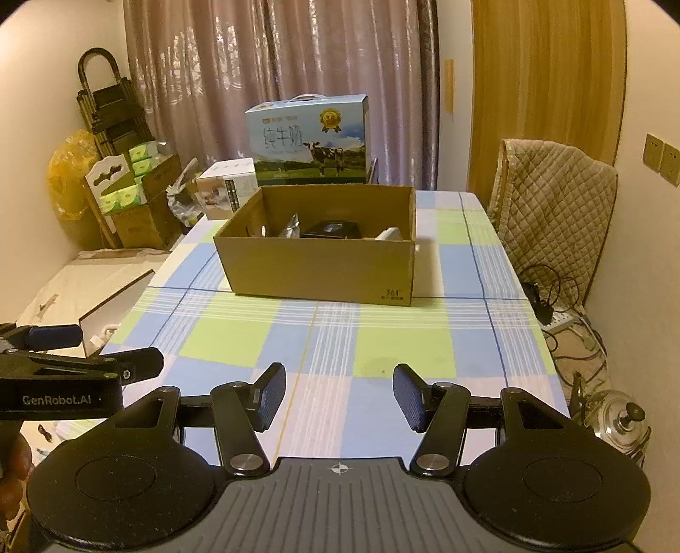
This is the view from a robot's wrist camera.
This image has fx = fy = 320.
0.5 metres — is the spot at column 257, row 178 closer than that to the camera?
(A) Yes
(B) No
(B)
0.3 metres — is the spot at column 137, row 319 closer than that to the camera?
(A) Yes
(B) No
(B)
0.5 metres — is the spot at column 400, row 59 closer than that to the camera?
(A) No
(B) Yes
(A)
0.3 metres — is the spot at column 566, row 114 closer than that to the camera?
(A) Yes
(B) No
(B)
